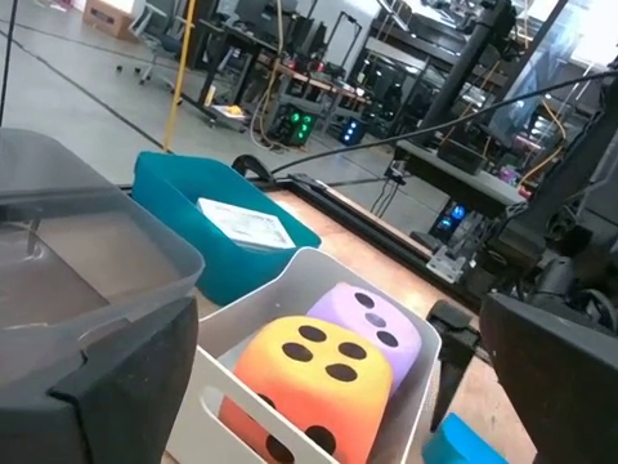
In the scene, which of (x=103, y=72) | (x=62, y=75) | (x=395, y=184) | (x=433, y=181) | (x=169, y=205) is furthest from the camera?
(x=103, y=72)

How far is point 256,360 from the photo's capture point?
0.219 metres

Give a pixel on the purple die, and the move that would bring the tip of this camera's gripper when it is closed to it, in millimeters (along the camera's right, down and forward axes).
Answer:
(379,321), offset (44, 45, 196)

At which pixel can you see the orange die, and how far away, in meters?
(308, 367), 0.217 meters

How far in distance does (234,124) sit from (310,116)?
39.43 inches

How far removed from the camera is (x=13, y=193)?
325 mm

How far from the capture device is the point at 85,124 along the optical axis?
289.2cm

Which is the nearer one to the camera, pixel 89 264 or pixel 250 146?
pixel 89 264

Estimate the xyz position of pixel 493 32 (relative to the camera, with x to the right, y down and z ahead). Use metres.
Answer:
(0.456, -0.492, 1.039)

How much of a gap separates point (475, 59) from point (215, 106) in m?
3.802

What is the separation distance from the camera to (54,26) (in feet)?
15.429

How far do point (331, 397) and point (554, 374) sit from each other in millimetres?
142

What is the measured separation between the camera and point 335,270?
0.374 metres

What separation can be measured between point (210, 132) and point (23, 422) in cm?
430.8

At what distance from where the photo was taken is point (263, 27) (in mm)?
4143

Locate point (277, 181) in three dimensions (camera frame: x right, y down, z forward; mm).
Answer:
(-55, -88, 723)

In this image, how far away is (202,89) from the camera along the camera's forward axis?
4.533 m

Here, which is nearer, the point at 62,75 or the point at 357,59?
the point at 62,75

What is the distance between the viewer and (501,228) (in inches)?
24.99
